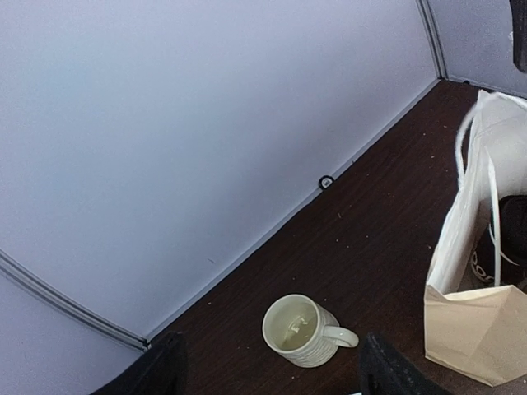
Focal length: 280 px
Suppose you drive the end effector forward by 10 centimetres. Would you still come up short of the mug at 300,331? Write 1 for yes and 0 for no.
1
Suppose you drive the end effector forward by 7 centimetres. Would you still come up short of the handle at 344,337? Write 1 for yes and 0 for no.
1
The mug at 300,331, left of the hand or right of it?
Right
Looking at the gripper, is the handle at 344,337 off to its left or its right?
Right
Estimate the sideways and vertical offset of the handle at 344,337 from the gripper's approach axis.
Right: 9.5 centimetres; down: 20.8 centimetres
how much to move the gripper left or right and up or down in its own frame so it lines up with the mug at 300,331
Right: 4.6 centimetres; down: 27.4 centimetres
